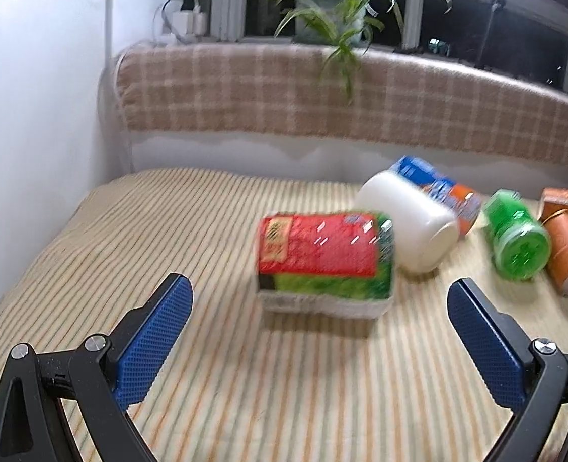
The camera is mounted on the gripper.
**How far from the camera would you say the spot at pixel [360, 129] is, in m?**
0.439m.

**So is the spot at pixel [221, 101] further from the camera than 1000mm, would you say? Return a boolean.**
False

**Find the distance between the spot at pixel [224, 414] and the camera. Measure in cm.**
17.6cm.

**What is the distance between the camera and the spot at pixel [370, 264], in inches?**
7.8in.

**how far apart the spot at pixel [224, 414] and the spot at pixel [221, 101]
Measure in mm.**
410mm.

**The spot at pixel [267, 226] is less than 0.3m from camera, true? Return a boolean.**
True

